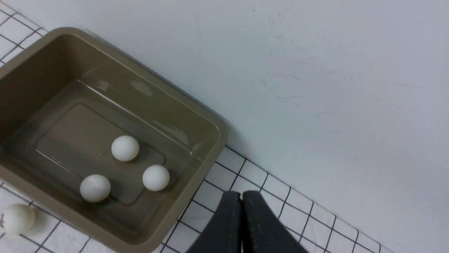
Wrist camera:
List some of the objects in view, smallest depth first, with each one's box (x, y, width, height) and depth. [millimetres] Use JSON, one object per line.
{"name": "white ball", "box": [0, 204, 35, 30], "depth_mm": 400}
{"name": "white ball", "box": [80, 174, 31, 29], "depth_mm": 435}
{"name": "white ball", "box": [142, 165, 28, 26], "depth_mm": 466}
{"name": "white ball", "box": [111, 136, 29, 25], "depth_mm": 472}
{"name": "brown plastic bin", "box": [0, 28, 227, 225], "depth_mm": 513}

